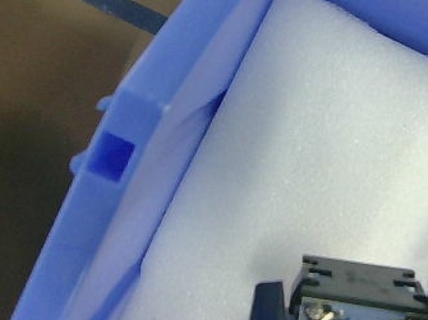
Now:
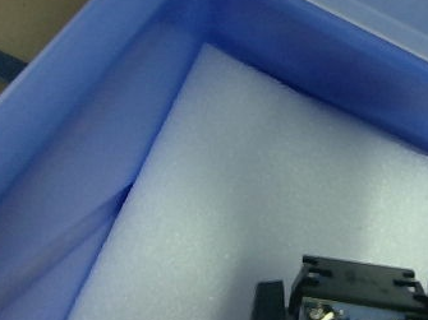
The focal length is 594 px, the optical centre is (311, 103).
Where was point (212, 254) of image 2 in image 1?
[287, 147]
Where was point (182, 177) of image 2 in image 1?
[264, 86]
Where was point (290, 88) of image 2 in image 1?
[350, 15]
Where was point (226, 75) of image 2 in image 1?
[301, 5]
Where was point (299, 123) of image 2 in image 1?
[357, 43]
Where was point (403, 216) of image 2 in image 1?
out of view
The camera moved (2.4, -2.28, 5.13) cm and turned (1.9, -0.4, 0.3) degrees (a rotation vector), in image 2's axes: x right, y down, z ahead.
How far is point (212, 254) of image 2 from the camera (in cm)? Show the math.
In image 1: (287, 147)
Lens distortion: small
With the camera's turn undone = (287, 147) rotated by (-1.9, 0.4, -0.3) degrees = (291, 167)
Disparity in y = 167 - 254 = -87 px
Pixels from centre = 167 - 103 = 64 px
Depth = (focal length * move down - pixels from centre * move ahead) / disparity = (594 * (-2.28) - 64 * 5.13) / (-87) = (-1354.32 - 328.32) / (-87) = -1682.64 / (-87) = 19.3 cm
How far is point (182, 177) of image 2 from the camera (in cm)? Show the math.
In image 1: (264, 86)
Lens distortion: small
With the camera's turn undone = (264, 86) rotated by (-1.9, 0.4, -0.3) degrees = (268, 106)
Disparity in x = 268 - 182 = 86 px
Pixels from centre = 268 - 311 = -43 px
Depth = (focal length * move right - pixels from centre * move ahead) / disparity = (594 * 2.4 - (-43) * 5.13) / 86 = (1425.6 - (-220.59)) / 86 = 1646.19 / 86 = 19.1 cm
